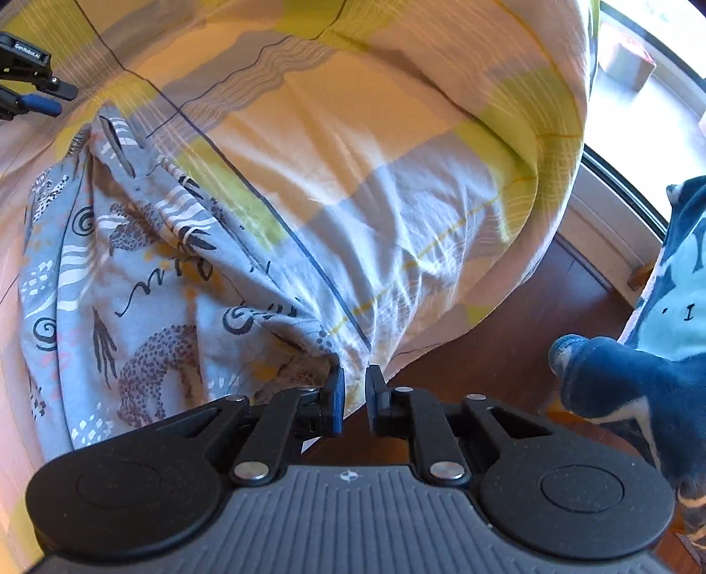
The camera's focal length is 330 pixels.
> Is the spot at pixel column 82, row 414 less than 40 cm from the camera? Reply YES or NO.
YES
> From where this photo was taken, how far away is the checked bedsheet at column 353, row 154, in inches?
9.2 in
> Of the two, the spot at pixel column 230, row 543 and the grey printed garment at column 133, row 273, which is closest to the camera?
the spot at pixel column 230, row 543
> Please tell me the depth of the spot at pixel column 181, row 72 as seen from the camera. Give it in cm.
30.1 cm
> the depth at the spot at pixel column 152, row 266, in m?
0.207 m
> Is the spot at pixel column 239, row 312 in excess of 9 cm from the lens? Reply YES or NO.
YES
